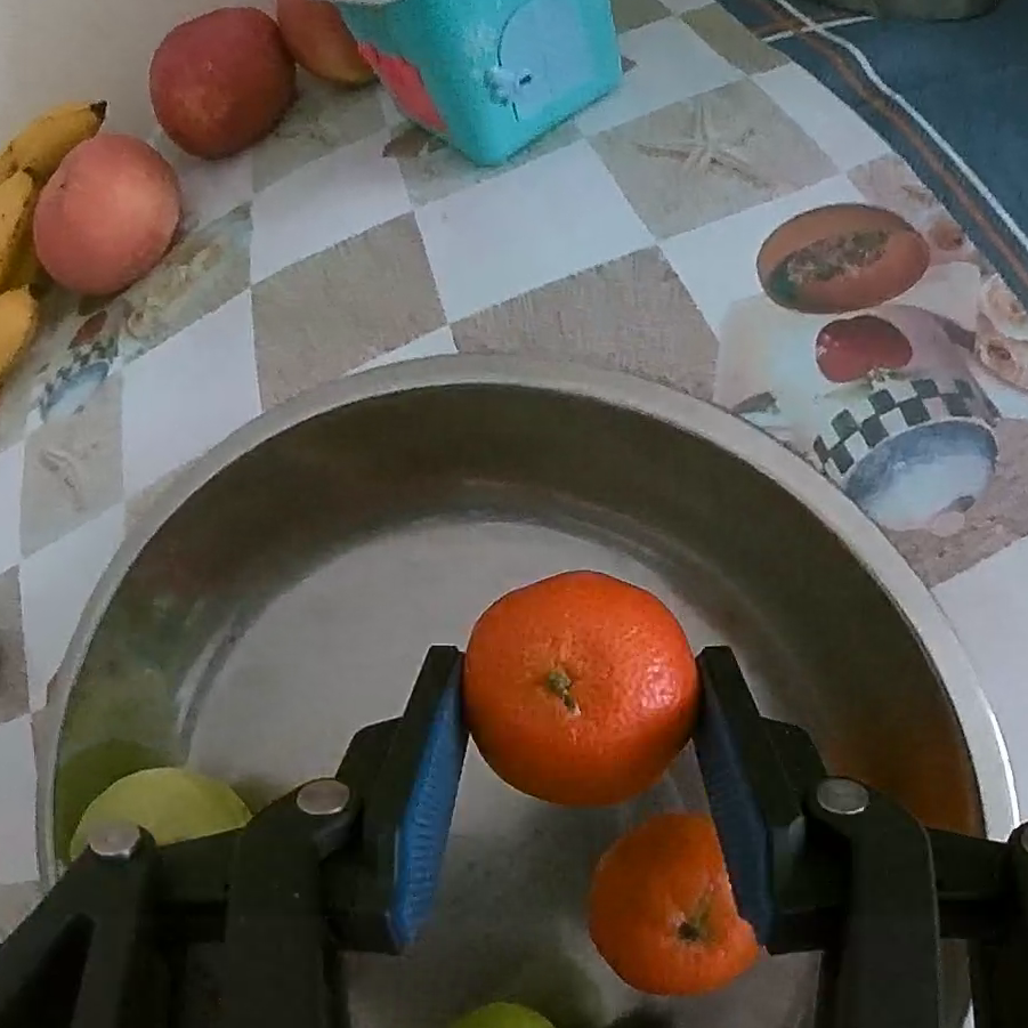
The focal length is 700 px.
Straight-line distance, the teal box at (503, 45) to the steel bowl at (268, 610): 0.18 meters.
